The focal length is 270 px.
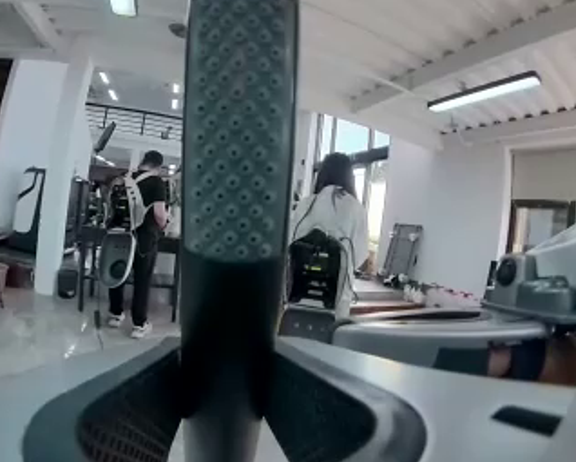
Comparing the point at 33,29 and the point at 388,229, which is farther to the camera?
the point at 388,229

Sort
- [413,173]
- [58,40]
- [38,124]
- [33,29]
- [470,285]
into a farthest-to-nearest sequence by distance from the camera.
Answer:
[413,173] > [470,285] > [38,124] > [58,40] > [33,29]

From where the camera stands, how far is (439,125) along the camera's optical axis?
13.091ft

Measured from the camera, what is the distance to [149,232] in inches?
75.86

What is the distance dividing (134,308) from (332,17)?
9.634 ft

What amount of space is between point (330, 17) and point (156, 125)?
4.347m

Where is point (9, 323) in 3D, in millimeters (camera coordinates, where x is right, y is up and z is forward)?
(-2161, -828, 1444)

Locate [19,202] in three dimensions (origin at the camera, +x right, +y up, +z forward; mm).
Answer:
(-3171, 296, 2262)

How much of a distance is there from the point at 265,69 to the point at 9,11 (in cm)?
352.8

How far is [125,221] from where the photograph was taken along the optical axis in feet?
5.952

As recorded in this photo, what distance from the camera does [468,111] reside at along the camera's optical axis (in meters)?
3.292

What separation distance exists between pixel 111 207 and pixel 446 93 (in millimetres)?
3700

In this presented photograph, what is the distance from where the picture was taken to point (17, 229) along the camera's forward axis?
7.414 ft

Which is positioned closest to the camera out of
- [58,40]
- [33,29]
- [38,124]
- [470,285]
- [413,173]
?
[33,29]

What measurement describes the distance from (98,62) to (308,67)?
2.327 meters

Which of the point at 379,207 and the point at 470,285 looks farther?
the point at 379,207

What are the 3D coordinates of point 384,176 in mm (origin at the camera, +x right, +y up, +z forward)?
(1938, 1043, 5416)

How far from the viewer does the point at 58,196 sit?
211.2cm

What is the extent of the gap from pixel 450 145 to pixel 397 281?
236.9 centimetres

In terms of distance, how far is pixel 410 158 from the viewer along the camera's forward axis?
4.907 meters

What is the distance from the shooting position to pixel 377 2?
168.3cm

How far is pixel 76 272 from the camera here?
2.363 meters

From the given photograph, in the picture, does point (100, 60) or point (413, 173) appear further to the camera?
point (413, 173)
